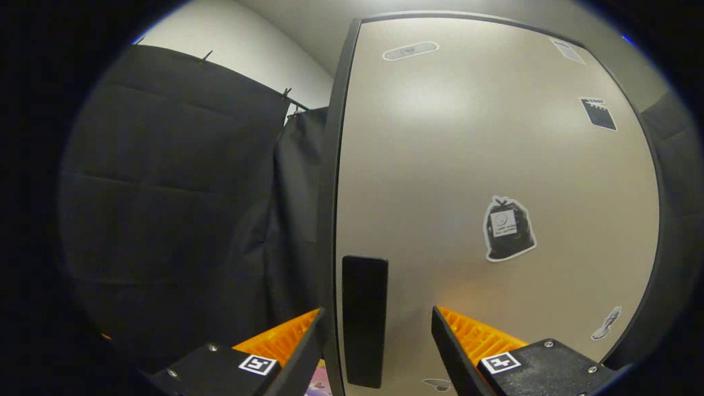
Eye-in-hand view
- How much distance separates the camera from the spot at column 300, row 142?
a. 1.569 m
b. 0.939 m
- b. 0.939 m
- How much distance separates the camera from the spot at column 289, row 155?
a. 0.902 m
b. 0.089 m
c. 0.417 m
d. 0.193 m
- a. 0.902 m
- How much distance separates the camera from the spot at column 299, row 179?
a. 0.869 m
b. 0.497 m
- a. 0.869 m
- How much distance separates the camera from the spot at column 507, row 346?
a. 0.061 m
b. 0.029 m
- a. 0.061 m
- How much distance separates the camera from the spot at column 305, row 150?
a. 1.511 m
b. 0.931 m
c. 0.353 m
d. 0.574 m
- b. 0.931 m
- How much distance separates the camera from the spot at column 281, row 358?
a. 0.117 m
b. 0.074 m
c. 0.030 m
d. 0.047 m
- b. 0.074 m
